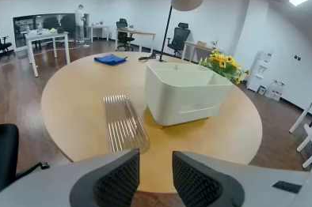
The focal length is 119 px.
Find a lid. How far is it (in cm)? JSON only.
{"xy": [123, 123], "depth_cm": 27.9}
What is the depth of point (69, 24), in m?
3.882
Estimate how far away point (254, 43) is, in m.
2.595
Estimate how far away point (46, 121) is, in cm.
22.3
